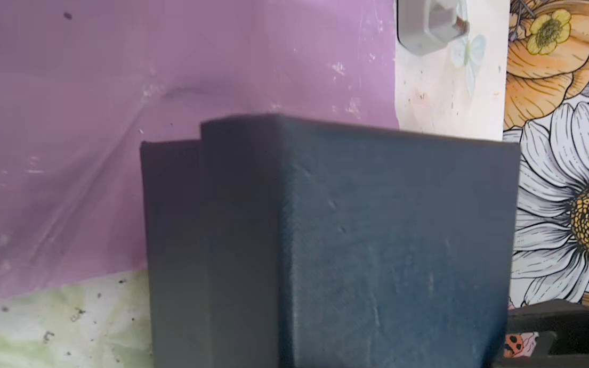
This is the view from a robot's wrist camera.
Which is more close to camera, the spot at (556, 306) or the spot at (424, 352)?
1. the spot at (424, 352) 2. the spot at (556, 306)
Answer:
1. the spot at (424, 352)
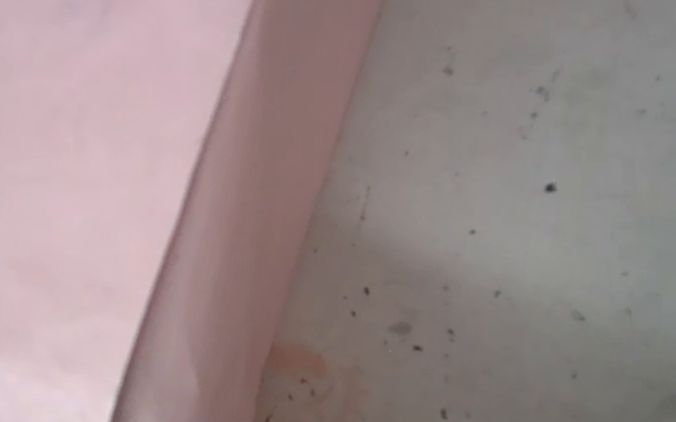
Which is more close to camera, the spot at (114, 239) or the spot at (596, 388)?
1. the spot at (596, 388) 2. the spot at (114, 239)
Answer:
2. the spot at (114, 239)
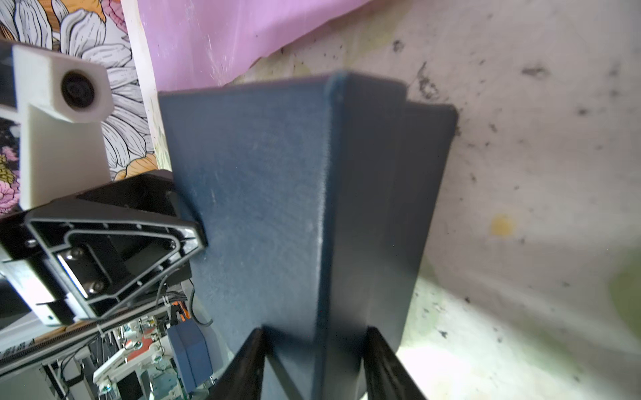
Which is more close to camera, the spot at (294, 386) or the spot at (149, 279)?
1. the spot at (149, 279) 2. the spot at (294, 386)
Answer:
2. the spot at (294, 386)
